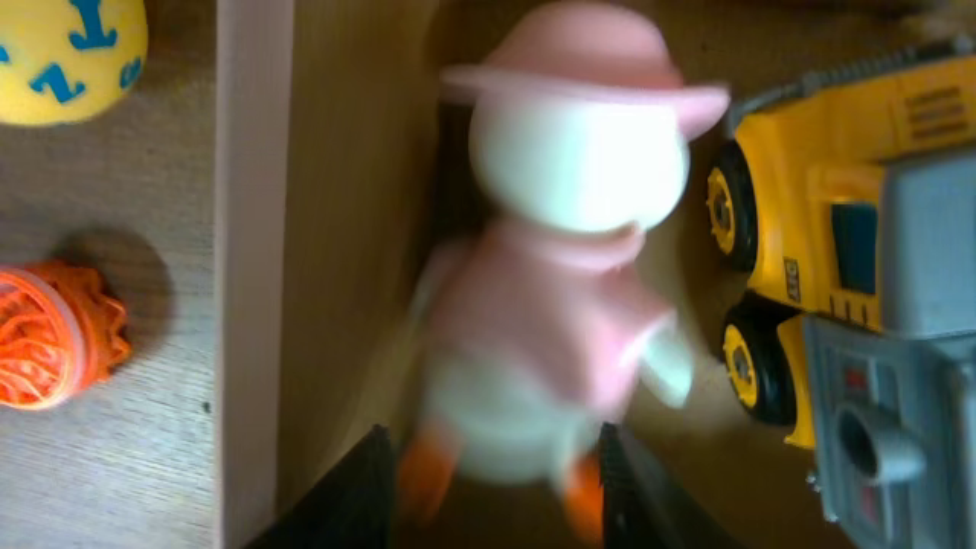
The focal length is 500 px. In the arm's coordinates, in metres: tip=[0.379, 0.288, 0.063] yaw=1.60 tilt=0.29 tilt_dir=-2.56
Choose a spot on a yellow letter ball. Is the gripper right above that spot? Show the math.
Yellow letter ball: at (72, 40)
Spot straight below the gripper: (495, 413)
Error right in the picture: about -0.115 m
Error up in the picture: about 0.087 m
Picture right, in the arm's axes = (cos(yaw), sin(yaw)) = (cos(1.60), sin(1.60)) = (-0.029, 1.000)
Picture up, in the arm's axes = (-sin(yaw), cos(yaw)) = (-1.000, -0.029)
Move = error right * picture right + error up * picture up = -0.115 * (-0.029, 1.000) + 0.087 * (-1.000, -0.029) = (-0.084, -0.118) m
Goal = tip + move = (0.379, 0.288) + (-0.084, -0.118) = (0.295, 0.170) m
Length of the move = sqrt((-0.084)^2 + (-0.118)^2) = 0.145 m
Lined up (within 0.02 m)? 0.145 >= 0.02, so no
